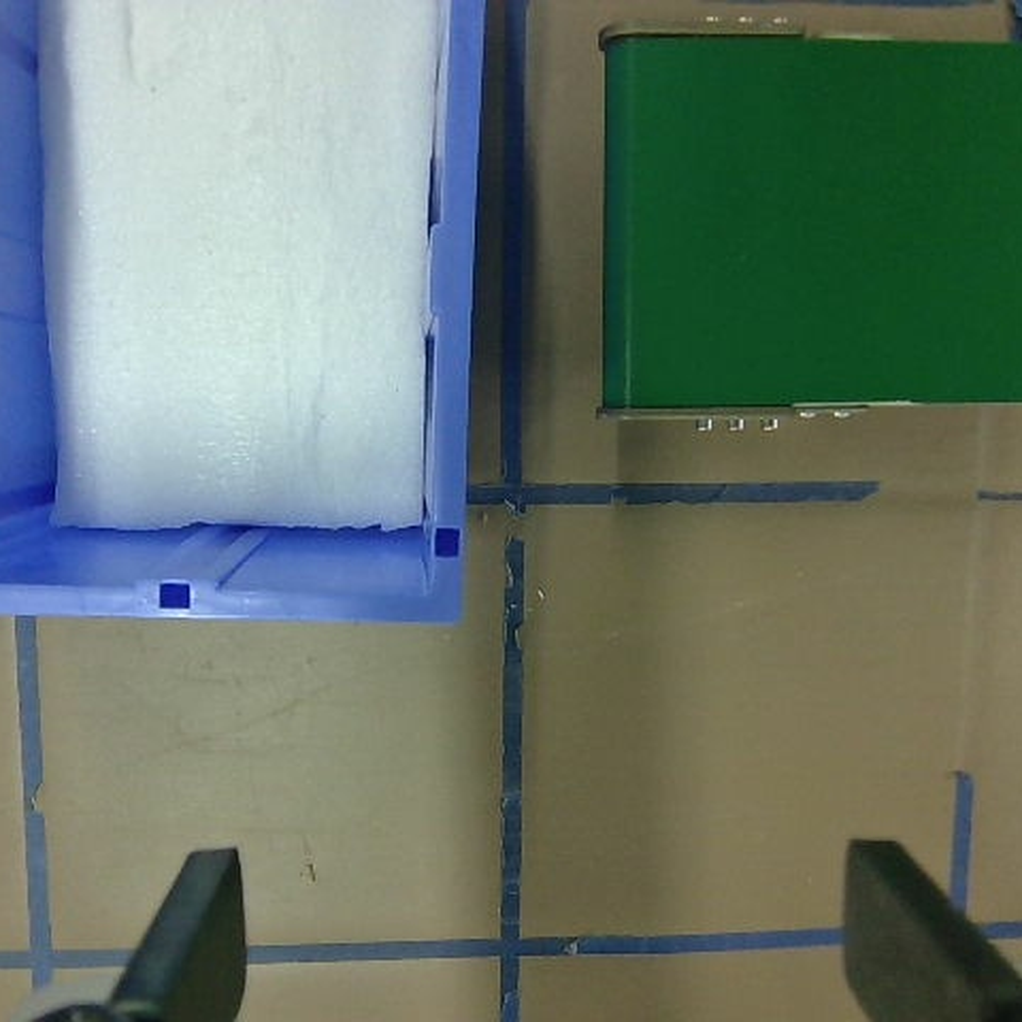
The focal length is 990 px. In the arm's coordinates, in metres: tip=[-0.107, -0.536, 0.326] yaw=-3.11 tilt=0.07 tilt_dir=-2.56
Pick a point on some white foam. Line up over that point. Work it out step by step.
White foam: pixel (237, 143)
Where the gripper would land: (449, 580)
Gap right in the image ≈ -0.091 m
Gap up in the image ≈ 0.201 m
Image right, in the arm's axes = (cos(yaw), sin(yaw)) = (cos(-3.11), sin(-3.11)) = (-1.000, -0.032)
Image up, in the arm's axes = (-sin(yaw), cos(yaw)) = (0.032, -1.000)
Move = gap right × image right + gap up × image up = -0.091 × (-1.000, -0.032) + 0.201 × (0.032, -1.000) = (0.097, -0.198) m
Target = tip + move = (-0.107, -0.536) + (0.097, -0.198) = (-0.010, -0.734) m
Distance to move = √(0.097² + (-0.198)²) = 0.220 m
Lined up to begin with (within 0.02 m)? 0.220 ≥ 0.02, so no
